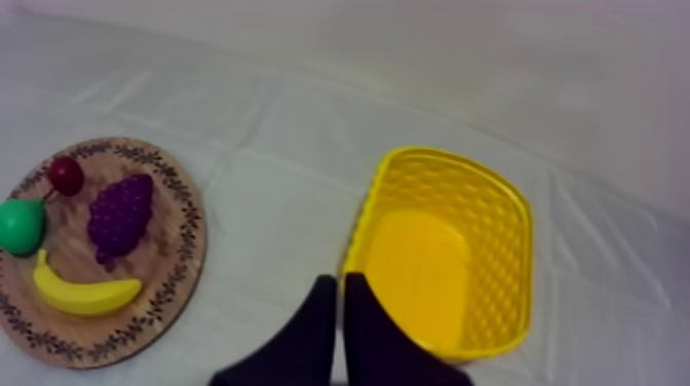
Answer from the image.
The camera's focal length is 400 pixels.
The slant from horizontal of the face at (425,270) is 1 degree.
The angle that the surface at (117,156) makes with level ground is 6 degrees.
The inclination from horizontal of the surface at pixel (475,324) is 68 degrees.
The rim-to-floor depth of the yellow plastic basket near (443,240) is 0.11 m.
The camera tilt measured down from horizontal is 55 degrees.
